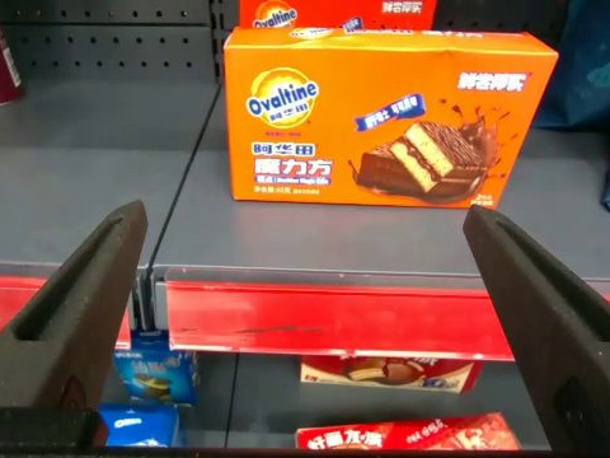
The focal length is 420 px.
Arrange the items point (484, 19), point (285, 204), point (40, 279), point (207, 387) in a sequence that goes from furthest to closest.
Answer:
point (207, 387) → point (484, 19) → point (285, 204) → point (40, 279)

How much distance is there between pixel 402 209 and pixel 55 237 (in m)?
0.226

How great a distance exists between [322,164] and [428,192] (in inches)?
2.94

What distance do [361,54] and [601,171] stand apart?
0.234m

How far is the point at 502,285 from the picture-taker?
10.7cm

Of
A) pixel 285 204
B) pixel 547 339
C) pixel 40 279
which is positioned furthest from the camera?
pixel 285 204

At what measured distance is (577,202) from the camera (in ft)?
0.993

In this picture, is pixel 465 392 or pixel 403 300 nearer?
pixel 403 300

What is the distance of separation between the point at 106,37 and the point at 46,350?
1.514 feet

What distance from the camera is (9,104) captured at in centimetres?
39.8

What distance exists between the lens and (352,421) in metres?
0.600

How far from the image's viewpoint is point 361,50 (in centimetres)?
23.0

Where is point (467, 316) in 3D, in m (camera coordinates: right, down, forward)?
(0.091, 0.049, 0.238)

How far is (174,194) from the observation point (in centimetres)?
28.9

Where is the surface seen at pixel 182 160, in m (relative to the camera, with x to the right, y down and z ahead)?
(-0.098, -0.054, 0.324)

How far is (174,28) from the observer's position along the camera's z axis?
433mm

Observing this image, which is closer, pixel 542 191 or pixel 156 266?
pixel 156 266

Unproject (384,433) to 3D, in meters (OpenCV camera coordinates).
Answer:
(0.090, 0.234, 0.481)

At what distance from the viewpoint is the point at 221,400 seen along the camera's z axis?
611 mm

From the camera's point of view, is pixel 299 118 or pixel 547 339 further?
pixel 299 118

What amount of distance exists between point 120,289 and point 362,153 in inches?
7.72

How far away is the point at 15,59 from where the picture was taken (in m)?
0.439

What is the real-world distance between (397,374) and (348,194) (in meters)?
0.437
